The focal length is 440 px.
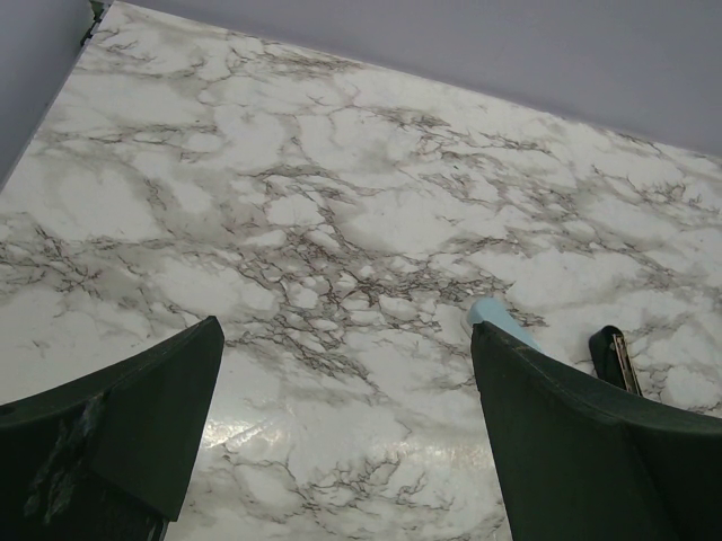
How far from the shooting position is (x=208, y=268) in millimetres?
414

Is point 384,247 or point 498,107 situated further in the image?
point 498,107

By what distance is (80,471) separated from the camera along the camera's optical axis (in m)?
0.076

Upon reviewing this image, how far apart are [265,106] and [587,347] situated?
1.474 ft

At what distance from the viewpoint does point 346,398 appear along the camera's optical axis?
15.36 inches

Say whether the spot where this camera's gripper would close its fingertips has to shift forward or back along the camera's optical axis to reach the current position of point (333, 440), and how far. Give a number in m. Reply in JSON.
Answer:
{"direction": "forward", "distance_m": 0.224}

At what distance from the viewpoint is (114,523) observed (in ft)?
0.283

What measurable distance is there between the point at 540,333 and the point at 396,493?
0.222 meters

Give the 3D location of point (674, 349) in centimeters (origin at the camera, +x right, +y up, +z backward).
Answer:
(34.8, -8.3, -49.0)

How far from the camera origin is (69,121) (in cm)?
45.0

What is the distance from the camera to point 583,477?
0.246 feet

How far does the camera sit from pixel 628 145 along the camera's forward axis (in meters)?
0.631

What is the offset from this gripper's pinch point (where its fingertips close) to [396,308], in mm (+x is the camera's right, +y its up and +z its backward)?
(38, -13, -290)

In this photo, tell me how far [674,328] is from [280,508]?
46.8cm

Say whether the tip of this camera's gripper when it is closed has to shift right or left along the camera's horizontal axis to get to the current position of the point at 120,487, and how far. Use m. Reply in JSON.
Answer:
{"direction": "left", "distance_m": 0.043}

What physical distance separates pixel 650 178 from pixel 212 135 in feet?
1.899

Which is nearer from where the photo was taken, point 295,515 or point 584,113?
point 295,515

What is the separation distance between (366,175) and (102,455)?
17.66 inches

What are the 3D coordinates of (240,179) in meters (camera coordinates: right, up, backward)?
(-0.130, 0.101, -0.464)

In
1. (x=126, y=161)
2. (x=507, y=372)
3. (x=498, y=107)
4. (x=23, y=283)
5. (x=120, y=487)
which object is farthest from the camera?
(x=498, y=107)

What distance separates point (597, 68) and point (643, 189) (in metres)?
0.174

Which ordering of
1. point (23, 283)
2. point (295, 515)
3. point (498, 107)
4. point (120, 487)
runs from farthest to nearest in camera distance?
point (498, 107) → point (23, 283) → point (295, 515) → point (120, 487)

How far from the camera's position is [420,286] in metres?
0.455

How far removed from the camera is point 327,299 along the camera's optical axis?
1.401 feet

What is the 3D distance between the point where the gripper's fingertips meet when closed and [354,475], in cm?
26.1

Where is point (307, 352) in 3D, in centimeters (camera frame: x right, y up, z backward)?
(-5.1, -6.9, -40.0)

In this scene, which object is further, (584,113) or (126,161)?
(584,113)
